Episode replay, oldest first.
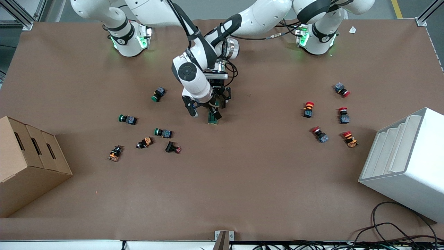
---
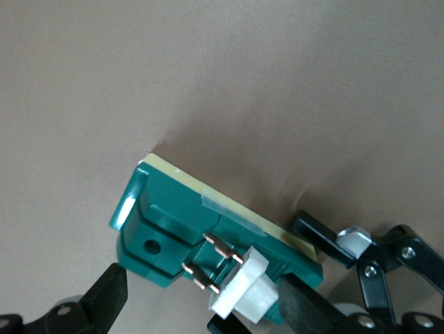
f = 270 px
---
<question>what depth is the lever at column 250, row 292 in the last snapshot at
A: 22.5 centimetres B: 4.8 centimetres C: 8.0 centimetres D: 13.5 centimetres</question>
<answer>D: 13.5 centimetres</answer>
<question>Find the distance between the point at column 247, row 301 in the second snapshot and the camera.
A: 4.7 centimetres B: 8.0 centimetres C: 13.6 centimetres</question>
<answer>C: 13.6 centimetres</answer>
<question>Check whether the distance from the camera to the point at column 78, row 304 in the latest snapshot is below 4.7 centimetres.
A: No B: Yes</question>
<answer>A: No</answer>
